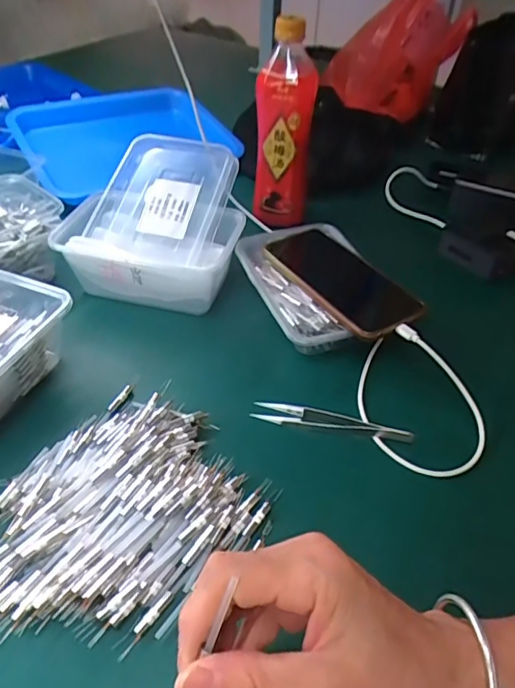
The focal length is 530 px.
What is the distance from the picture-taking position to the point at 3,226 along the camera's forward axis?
51.7cm

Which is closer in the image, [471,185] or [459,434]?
[459,434]

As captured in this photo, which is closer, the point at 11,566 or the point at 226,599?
the point at 226,599

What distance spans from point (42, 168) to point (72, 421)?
37.9cm

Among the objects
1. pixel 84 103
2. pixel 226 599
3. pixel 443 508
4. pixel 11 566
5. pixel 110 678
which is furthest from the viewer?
pixel 84 103

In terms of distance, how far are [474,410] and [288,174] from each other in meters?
0.340

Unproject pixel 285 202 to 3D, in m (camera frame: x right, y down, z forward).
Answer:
(0.033, -0.170, 0.631)

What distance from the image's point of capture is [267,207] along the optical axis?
2.099 feet

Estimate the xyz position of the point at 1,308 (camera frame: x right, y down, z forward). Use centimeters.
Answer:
(-21.0, -2.9, 43.1)

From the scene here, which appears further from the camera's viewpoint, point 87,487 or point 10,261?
point 10,261

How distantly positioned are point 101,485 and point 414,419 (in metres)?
0.252

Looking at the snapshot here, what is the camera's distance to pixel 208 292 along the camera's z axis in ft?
1.662

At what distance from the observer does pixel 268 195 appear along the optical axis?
0.627 m

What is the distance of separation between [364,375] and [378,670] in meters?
0.277

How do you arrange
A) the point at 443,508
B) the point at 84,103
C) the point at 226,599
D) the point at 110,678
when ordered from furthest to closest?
the point at 84,103 → the point at 443,508 → the point at 110,678 → the point at 226,599

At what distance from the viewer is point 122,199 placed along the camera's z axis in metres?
0.564

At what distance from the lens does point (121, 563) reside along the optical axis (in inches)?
12.58

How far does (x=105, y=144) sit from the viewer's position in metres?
0.790

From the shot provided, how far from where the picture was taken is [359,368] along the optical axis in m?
0.457

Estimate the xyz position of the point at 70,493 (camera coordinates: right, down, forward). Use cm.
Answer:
(-12.7, 10.1, 35.7)

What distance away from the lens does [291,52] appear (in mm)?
543

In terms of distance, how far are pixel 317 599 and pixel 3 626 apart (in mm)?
209

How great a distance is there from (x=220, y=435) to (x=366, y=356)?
0.469 feet
